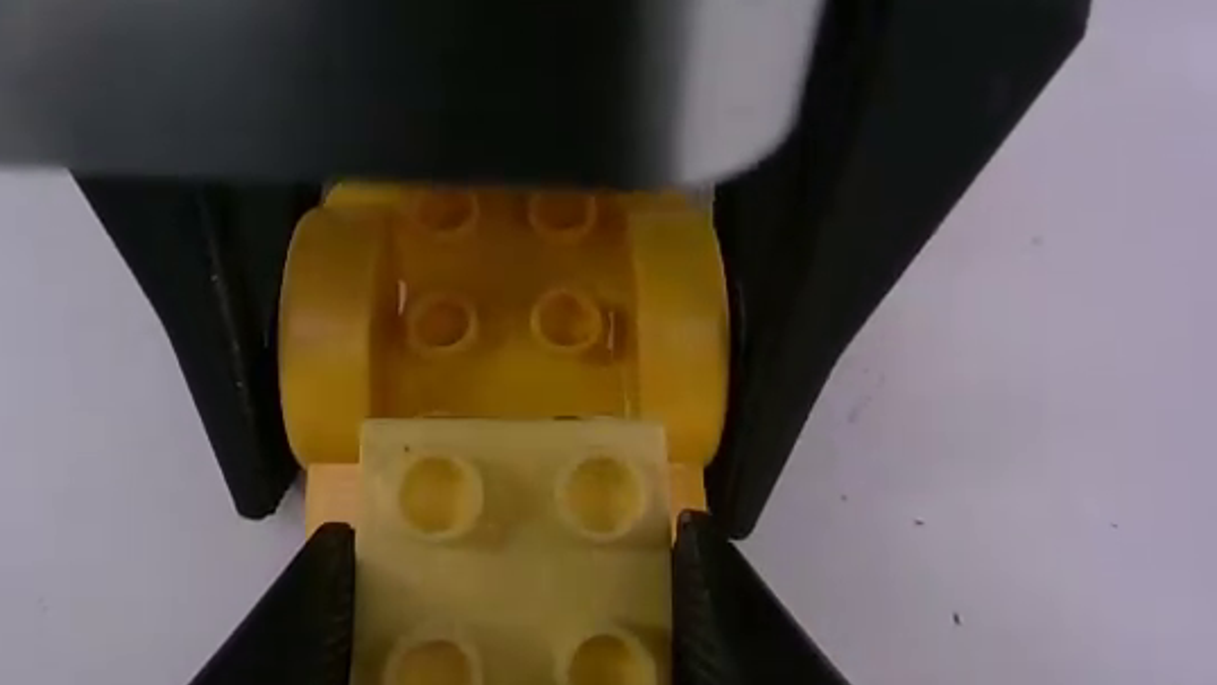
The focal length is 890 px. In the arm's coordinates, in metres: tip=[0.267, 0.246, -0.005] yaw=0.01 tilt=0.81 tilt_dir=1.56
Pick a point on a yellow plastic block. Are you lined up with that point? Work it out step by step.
Yellow plastic block: at (512, 597)
Spot straight below the gripper: (513, 570)
Offset right in the image ≈ 0.000 m
Offset up in the image ≈ -0.002 m
Image right, in the arm's axes = (cos(yaw), sin(yaw)) = (cos(0.01), sin(0.01)) = (1.000, 0.010)
Image up, in the arm's axes = (-sin(yaw), cos(yaw)) = (-0.010, 1.000)
Move = offset right · image right + offset up · image up = 0.000 · (1.000, 0.010) + (-0.002) · (-0.010, 1.000) = (0.000, -0.002) m
New position = tip + move = (0.267, 0.246) + (0.000, -0.002) = (0.267, 0.244) m
Distance to move = √(0.000² + (-0.002)²) = 0.002 m
Lined up (within 0.02 m)? 0.002 < 0.02, so yes
